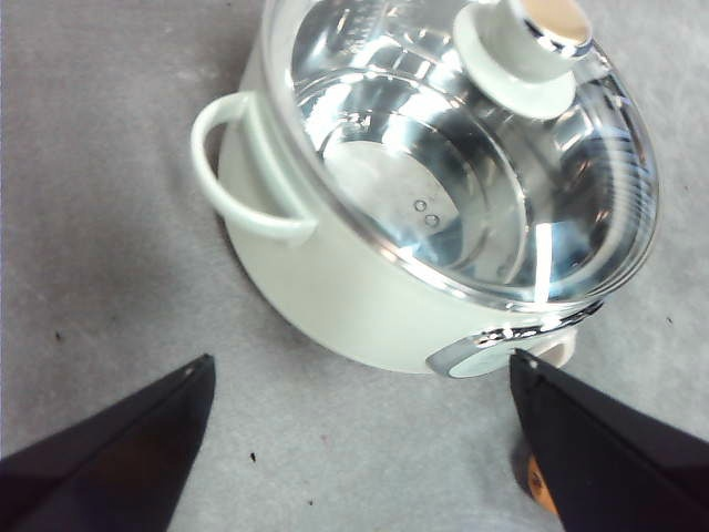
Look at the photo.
Query: Looking at this photo, what's the depth of pixel 362,511? Answer in cm.
Result: 29.9 cm
Query: Nearer to camera: pixel 242,215, or pixel 95,253?
Result: Pixel 242,215
Query: How far back is pixel 6,89 relative to pixel 76,378, as seen by the camera? Answer in cm.
Result: 5.1 cm
Query: Please tell me the depth of pixel 150,309 as seen from the camera. Answer in cm.
Result: 30.2 cm
